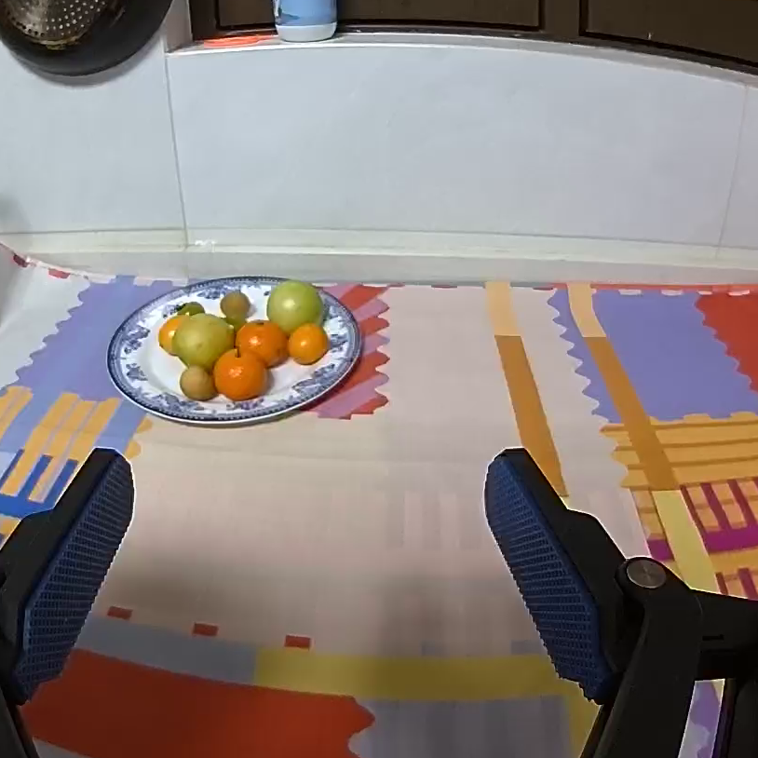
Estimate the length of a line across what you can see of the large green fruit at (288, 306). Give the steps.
Physical span ≈ 4.9 cm
Endpoints: (266, 314), (320, 297)
Apparent span = √((320 - 266)² + (314 - 297)²) = 57 px
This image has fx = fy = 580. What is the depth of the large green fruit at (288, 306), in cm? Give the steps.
Distance from the camera = focal length · physical span / apparent span = 580 · 4.9 / 57 = 49.9 cm
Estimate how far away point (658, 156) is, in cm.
48.3
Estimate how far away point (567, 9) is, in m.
0.49
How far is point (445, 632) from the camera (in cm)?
25.6
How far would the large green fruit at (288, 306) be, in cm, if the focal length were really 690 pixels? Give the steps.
Distance from the camera = focal length · physical span / apparent span = 690 · 4.9 / 57 = 59.3 cm
